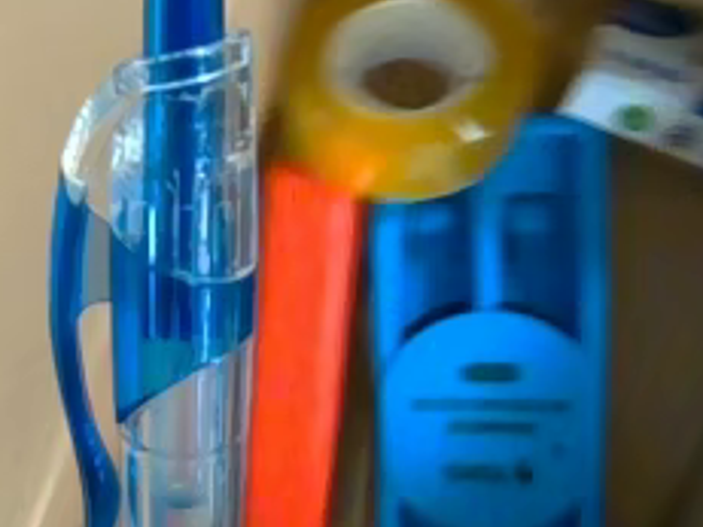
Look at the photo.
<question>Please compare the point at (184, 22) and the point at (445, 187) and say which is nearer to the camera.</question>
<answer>Should be the point at (184, 22).</answer>
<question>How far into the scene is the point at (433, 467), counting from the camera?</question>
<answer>Looks like 24.2 cm.</answer>
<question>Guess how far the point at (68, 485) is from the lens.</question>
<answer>It's 17.8 cm away.</answer>
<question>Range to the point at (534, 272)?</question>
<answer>I'd estimate 24.0 cm.</answer>
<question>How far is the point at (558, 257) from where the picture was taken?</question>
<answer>Around 24.0 cm.</answer>
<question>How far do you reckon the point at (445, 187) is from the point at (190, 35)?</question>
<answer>I get 15.7 cm.</answer>
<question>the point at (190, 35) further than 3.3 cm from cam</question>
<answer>Yes.</answer>
